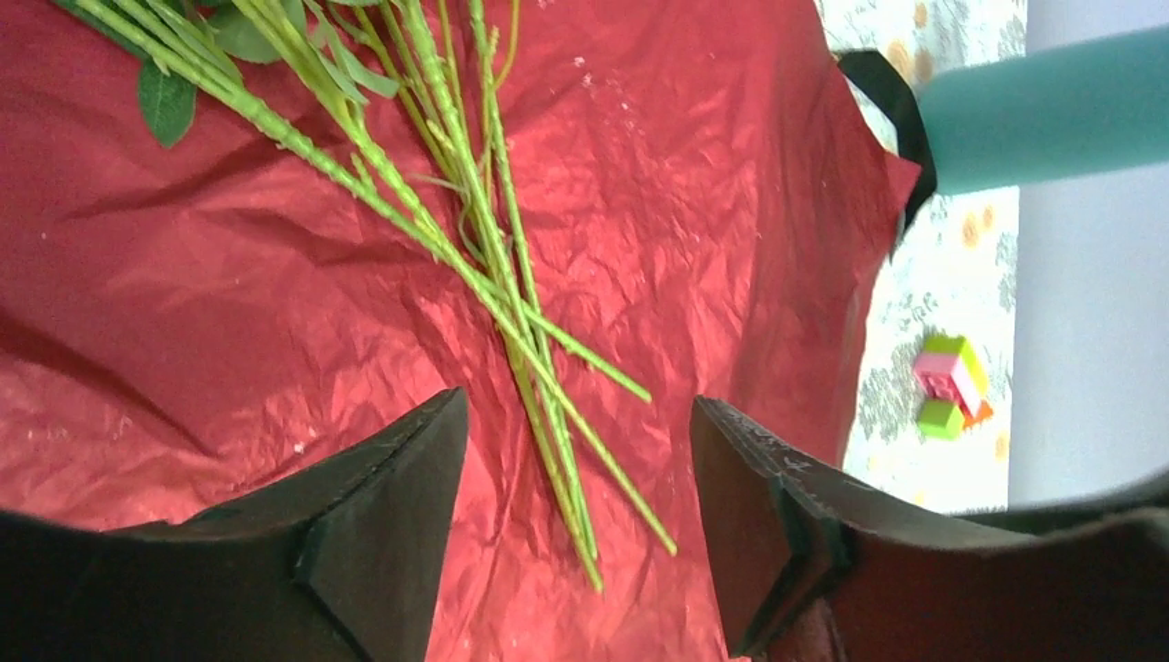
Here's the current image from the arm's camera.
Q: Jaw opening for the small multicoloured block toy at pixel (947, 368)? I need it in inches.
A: 2.1
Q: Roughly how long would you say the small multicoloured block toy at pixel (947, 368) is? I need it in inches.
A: 3.4
